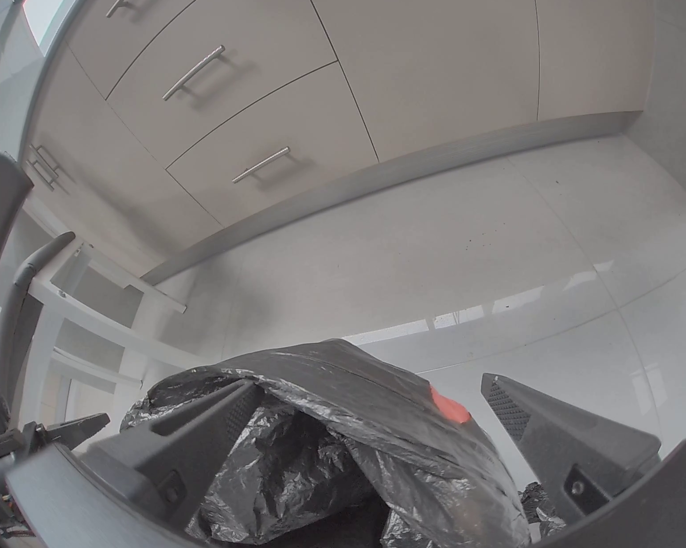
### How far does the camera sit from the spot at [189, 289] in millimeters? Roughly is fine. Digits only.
772

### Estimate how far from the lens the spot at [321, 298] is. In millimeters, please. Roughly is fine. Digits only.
483

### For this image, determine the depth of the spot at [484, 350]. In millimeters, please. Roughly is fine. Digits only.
296

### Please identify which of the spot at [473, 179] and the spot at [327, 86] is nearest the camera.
spot at [327, 86]

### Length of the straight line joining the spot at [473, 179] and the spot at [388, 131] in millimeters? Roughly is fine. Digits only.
244

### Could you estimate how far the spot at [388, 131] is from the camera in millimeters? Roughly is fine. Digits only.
410

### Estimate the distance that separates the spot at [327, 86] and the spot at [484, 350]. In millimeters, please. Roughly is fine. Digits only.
515

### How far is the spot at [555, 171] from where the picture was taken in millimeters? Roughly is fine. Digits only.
381

